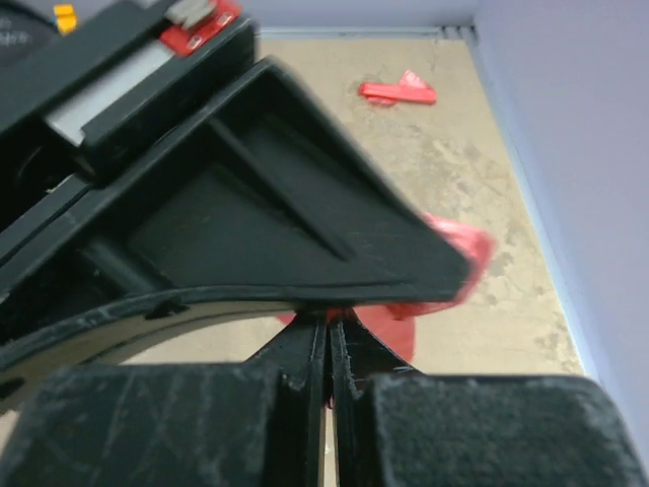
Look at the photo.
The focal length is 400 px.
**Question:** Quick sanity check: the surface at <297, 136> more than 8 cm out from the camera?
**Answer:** Yes.

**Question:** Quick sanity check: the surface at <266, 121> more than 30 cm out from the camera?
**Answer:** No.

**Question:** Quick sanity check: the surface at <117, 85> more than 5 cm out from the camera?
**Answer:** Yes.

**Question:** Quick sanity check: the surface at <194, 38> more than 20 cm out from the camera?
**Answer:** No.

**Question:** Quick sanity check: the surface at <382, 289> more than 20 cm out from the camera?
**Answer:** No.

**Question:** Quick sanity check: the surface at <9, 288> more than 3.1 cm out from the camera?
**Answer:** Yes.

